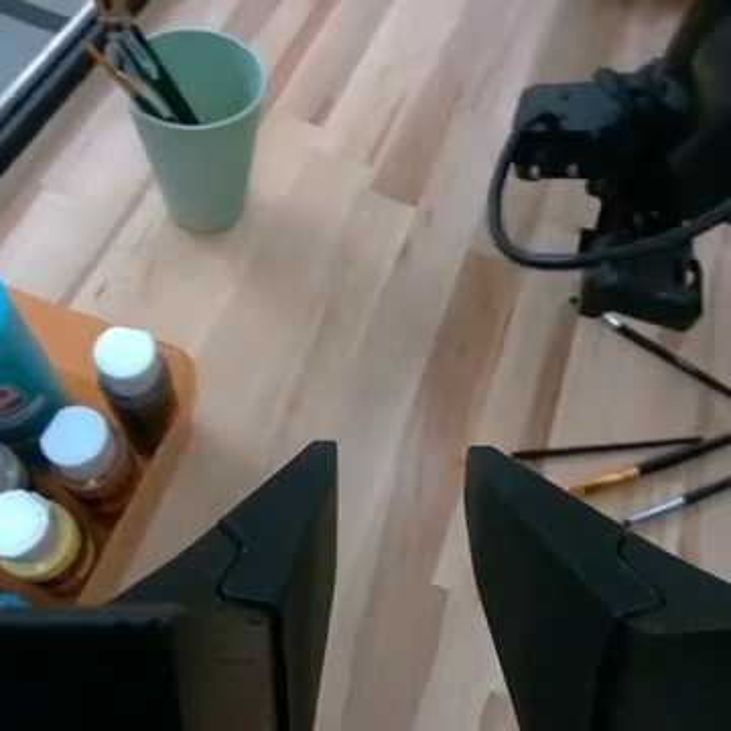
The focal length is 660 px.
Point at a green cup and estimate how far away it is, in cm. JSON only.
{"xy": [200, 153], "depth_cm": 37.5}
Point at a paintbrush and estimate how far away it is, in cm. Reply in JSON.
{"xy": [681, 455], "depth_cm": 41.0}
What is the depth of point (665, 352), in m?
0.44
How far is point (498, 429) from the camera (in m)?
0.41
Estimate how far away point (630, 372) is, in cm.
43.8
